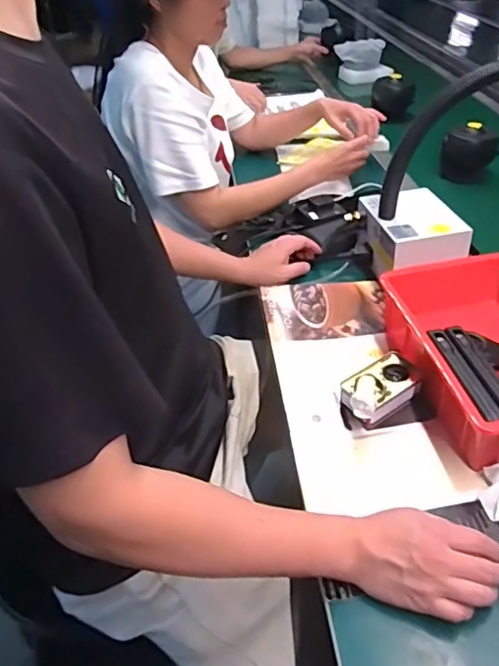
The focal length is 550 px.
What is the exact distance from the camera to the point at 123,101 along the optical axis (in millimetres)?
952

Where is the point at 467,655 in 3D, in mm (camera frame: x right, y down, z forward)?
(183, 268, 468)

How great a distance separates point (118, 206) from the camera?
0.46m

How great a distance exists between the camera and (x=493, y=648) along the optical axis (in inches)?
18.48

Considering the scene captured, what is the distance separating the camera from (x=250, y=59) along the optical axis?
6.208 feet

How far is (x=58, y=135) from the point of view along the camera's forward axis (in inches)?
15.71

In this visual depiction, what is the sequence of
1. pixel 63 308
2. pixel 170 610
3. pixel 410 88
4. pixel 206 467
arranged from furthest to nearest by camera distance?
1. pixel 410 88
2. pixel 206 467
3. pixel 170 610
4. pixel 63 308

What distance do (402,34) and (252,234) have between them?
2.06 metres

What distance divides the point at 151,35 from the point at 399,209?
571 mm

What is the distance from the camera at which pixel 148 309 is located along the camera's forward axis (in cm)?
51.3

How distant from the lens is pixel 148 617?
22.95 inches

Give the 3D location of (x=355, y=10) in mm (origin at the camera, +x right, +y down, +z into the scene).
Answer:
(512, -1561, 2492)

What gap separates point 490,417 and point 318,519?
0.21 meters

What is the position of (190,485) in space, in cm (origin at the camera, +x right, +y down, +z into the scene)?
(-4.4, 11.5, 43.6)

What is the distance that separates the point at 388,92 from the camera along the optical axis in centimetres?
140.0

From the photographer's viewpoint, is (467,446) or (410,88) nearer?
(467,446)

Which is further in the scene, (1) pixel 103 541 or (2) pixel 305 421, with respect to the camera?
(2) pixel 305 421

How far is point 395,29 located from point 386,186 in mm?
2089

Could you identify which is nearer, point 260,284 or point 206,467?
point 206,467

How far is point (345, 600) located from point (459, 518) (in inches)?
5.75

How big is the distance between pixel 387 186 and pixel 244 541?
1.848ft

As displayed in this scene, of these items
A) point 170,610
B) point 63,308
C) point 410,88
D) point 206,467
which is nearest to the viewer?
point 63,308

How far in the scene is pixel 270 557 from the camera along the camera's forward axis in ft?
1.52
